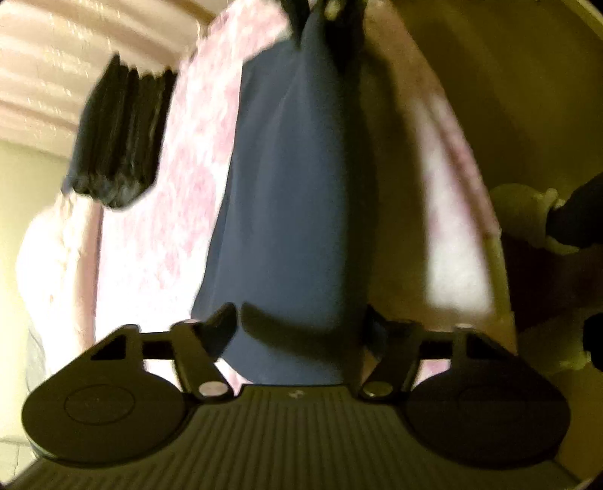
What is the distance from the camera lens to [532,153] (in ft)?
1.761

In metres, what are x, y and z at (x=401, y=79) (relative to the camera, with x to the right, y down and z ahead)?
(0.082, -0.134, 0.190)

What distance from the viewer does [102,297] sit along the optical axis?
68.5 centimetres

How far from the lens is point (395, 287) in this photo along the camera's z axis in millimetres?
170

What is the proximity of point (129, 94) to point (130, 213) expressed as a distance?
29.8 cm

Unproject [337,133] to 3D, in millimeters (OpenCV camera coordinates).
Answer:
(17, -51, 123)

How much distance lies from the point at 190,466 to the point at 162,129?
2.190ft

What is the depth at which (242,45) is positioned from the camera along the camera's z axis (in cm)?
38.1

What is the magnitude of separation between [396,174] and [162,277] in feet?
1.197

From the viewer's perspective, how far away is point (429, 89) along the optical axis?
0.576 feet

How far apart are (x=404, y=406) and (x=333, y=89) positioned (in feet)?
0.445

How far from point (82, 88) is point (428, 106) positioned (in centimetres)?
181.2

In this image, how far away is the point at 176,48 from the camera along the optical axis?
3.521ft

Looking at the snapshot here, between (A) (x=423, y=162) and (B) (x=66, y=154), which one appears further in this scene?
(B) (x=66, y=154)

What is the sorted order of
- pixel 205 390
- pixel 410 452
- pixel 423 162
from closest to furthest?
pixel 410 452
pixel 205 390
pixel 423 162

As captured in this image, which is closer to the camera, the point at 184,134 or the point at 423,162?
the point at 423,162

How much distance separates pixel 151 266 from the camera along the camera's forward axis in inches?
17.14

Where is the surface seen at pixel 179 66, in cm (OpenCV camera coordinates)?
(-34.1, -50.6, 62.5)

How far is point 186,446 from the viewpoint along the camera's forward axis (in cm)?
4.2

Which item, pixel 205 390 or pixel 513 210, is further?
pixel 513 210

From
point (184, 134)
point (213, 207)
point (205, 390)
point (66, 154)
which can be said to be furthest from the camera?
point (66, 154)

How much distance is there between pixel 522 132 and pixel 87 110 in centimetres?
110.8

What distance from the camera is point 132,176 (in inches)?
20.01
